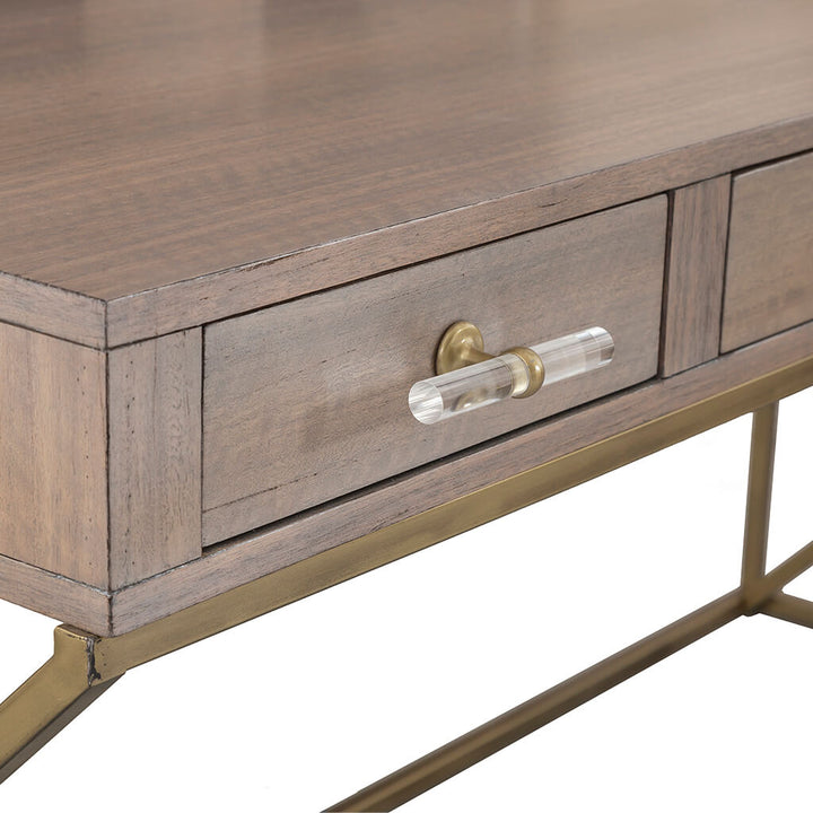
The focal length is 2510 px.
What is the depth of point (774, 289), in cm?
109.6
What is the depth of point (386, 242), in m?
0.898
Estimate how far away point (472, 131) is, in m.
1.033
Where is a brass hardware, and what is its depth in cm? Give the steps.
Position in the image: (473, 351)
Opposite edges: (440, 341), (543, 375)
Size in the image = sqrt((543 - 440)**2 + (375 - 341)**2) = 108 px
Physical size ~ 4.1 cm
Distance from the camera = focal length * physical size / size in the image = 2510 * 4.1 / 108 = 95.3 cm
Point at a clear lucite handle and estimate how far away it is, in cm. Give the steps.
Position in the image: (508, 375)
Opposite edges: (411, 407), (612, 341)
Size in the image = sqrt((612 - 411)**2 + (407 - 341)**2) = 212 px
Physical size ~ 7.9 cm
Distance from the camera = focal length * physical size / size in the image = 2510 * 7.9 / 212 = 93.5 cm
